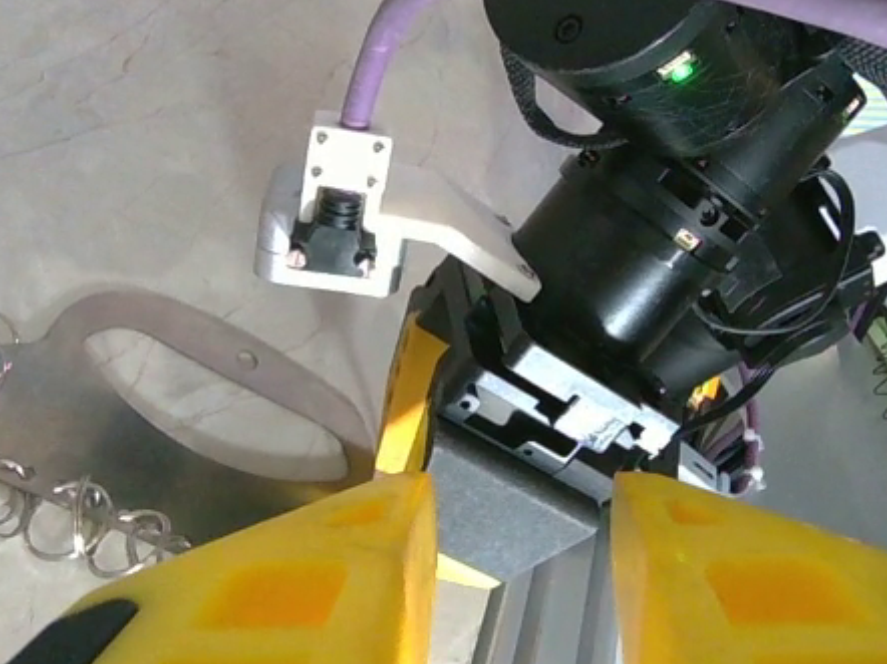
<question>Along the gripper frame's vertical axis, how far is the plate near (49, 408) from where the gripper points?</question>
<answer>down: 8.5 centimetres</answer>
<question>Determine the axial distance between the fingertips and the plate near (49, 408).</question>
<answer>approximately 12.3 centimetres</answer>
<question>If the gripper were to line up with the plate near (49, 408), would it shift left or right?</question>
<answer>left</answer>
